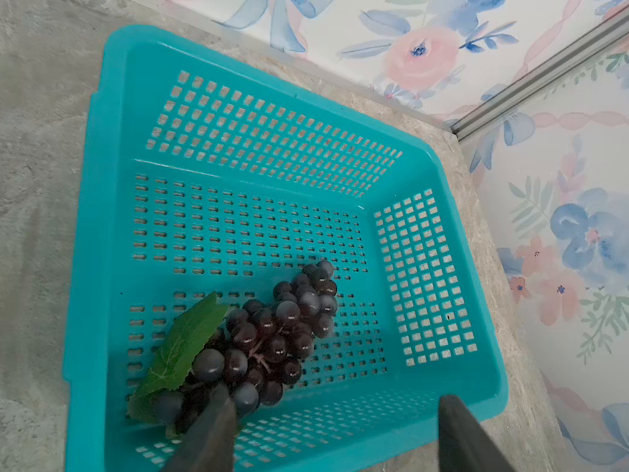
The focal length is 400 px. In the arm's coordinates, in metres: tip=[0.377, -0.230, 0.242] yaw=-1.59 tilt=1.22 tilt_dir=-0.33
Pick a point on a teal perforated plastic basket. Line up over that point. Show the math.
Teal perforated plastic basket: pixel (241, 178)
Spot straight below the gripper: (89, 466)
Offset right in the image ≈ 0.058 m
Offset up in the image ≈ 0.218 m
Image right, in the arm's axes = (cos(yaw), sin(yaw)) = (cos(-1.59), sin(-1.59)) = (-0.019, -1.000)
Image up, in the arm's axes = (-sin(yaw), cos(yaw)) = (1.000, -0.019)
Move = offset right × image right + offset up × image up = 0.058 × (-0.019, -1.000) + 0.218 × (1.000, -0.019) = (0.217, -0.062) m
Target = tip + move = (0.377, -0.230) + (0.217, -0.062) = (0.594, -0.292) m
Length of the move = √(0.217² + (-0.062)²) = 0.226 m
Lined up already (within 0.02 m)? 0.226 ≥ 0.02, so no
